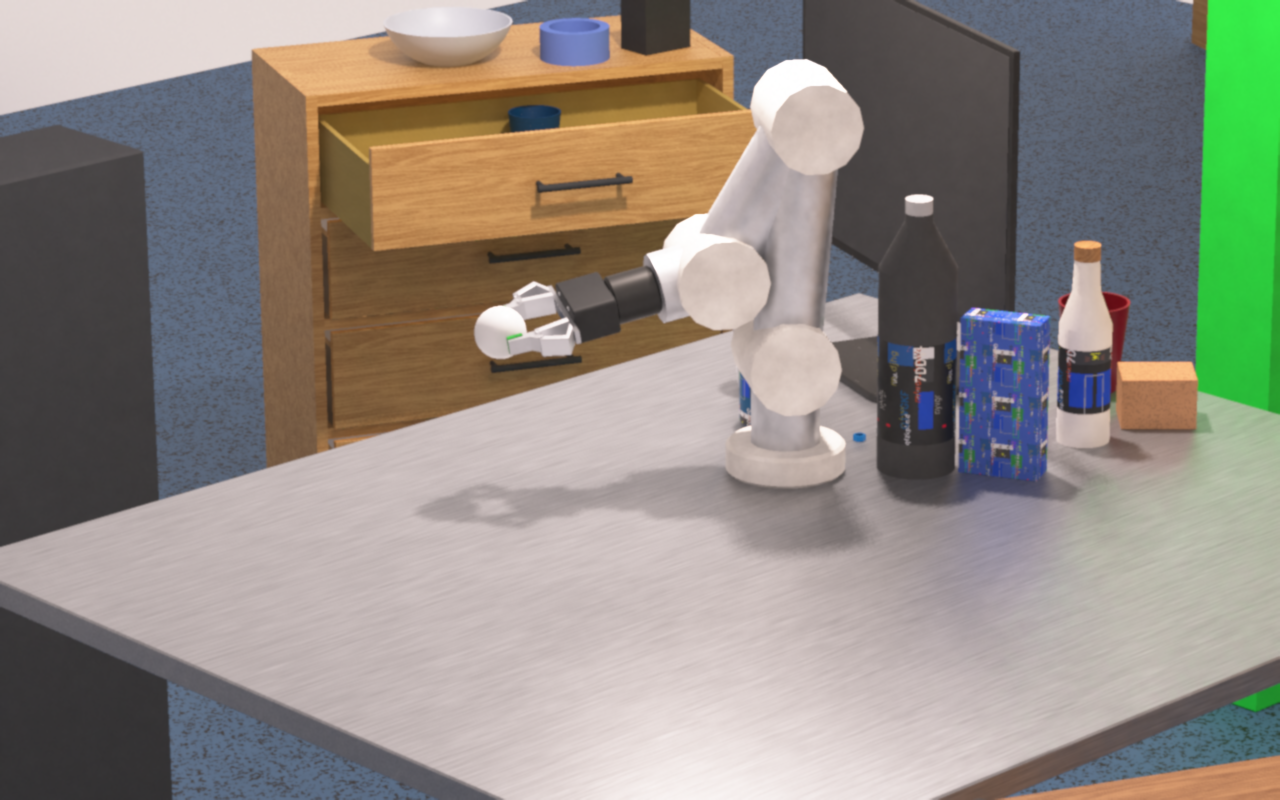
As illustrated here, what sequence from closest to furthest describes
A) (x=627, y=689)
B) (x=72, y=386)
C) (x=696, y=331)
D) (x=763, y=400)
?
(x=627, y=689)
(x=763, y=400)
(x=72, y=386)
(x=696, y=331)

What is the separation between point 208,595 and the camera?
4517mm

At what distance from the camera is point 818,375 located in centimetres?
478.9

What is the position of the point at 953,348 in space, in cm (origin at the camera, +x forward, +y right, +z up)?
(481.7, 34.6, 5.7)

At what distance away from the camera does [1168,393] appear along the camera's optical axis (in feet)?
16.351

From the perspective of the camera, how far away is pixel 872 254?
17.182 feet

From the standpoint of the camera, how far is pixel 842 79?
5.253 meters

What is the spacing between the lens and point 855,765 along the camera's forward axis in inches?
160.72

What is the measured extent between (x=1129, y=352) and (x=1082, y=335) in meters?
3.064

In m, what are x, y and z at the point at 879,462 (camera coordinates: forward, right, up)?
(4.866, 0.267, -0.070)

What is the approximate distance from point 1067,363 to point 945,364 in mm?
179

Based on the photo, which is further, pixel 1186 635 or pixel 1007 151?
pixel 1007 151

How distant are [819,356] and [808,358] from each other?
0.012 meters

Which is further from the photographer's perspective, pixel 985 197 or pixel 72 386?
pixel 72 386

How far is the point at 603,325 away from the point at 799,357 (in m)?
0.218

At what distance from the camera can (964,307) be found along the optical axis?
5018mm

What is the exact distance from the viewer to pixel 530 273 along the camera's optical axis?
6.479m
